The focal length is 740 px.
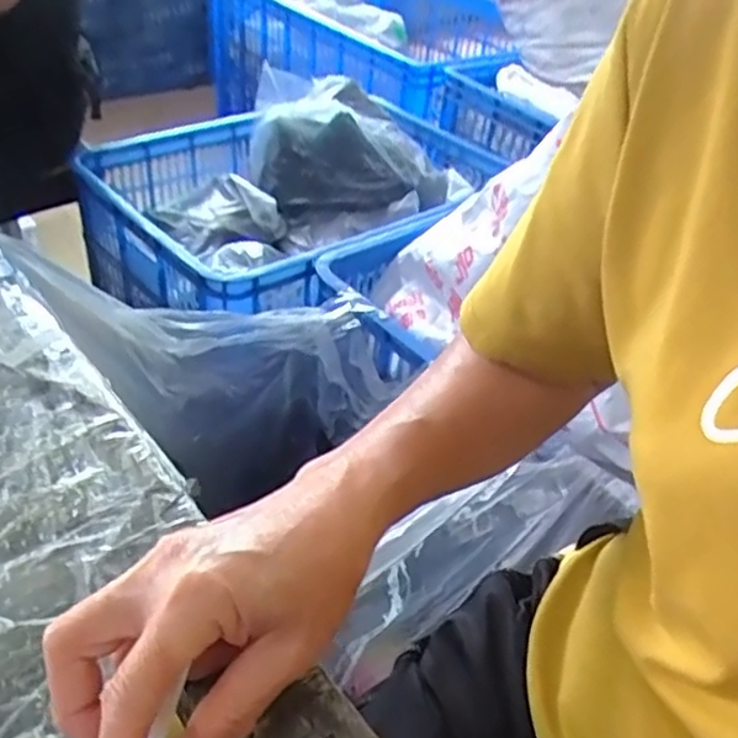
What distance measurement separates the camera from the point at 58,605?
310 millimetres

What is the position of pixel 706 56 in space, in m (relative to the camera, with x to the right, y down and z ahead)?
(0.102, -0.095, 0.228)

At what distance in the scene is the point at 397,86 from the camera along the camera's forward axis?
5.643 feet

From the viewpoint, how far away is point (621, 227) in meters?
0.270

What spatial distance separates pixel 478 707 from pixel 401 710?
0.047 metres

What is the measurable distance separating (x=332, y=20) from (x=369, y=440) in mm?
2121

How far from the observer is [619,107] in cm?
26.6

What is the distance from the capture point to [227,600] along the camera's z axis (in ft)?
0.824

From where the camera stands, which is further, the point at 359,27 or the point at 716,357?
the point at 359,27

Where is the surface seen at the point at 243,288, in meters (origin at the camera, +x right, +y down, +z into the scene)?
(-0.144, -0.092, 0.857)

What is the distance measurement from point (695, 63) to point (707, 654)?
194 mm

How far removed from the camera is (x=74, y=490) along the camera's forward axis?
1.173ft

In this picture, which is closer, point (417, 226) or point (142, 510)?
point (142, 510)

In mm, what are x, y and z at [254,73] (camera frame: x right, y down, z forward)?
(-328, -845, 2162)

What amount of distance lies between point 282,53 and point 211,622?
78.74 inches

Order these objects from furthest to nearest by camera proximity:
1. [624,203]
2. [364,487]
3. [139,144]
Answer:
[139,144], [364,487], [624,203]

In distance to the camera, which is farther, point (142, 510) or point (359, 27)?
point (359, 27)

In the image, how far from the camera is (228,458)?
88.8 cm

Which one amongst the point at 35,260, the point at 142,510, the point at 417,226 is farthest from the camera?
the point at 417,226

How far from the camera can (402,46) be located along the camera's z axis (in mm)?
2490

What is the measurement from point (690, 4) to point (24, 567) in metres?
0.334

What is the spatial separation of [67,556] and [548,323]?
240mm

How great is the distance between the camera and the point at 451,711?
1.221ft
